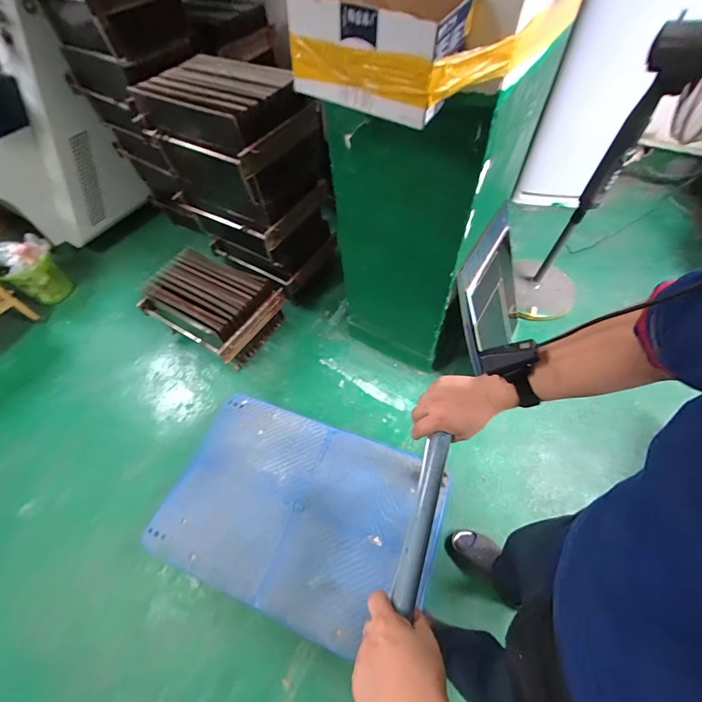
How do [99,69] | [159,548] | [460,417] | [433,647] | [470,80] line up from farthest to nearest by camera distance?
[99,69]
[159,548]
[470,80]
[460,417]
[433,647]

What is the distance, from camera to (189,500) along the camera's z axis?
3.693 ft

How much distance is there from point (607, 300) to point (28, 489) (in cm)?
267.5

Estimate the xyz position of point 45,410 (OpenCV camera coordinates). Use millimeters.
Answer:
(-1377, 266, 1529)

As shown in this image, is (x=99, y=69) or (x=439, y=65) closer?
(x=439, y=65)

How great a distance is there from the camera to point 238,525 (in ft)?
3.564

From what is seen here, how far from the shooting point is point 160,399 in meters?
1.553

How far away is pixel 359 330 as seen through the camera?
155.4 centimetres

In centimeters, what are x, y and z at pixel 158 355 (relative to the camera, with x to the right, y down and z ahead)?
(-94.1, 2.0, 165.8)

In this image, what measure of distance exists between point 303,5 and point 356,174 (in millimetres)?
393

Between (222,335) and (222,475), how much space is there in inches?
21.46

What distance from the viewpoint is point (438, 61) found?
20.99 inches

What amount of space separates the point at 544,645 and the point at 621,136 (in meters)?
1.439

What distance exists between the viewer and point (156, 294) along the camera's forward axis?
1474mm

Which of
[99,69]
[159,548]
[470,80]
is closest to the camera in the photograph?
[470,80]

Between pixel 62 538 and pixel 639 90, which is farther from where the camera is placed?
pixel 639 90

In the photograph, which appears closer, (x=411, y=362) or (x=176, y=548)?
(x=176, y=548)

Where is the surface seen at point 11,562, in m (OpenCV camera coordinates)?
(-1.244, 0.775, 1.240)

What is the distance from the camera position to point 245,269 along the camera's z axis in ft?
5.770

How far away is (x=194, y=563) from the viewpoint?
1016 millimetres

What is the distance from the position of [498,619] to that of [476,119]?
1336 mm

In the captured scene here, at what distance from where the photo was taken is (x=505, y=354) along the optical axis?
0.443 m

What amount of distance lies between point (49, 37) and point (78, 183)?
61.3 centimetres
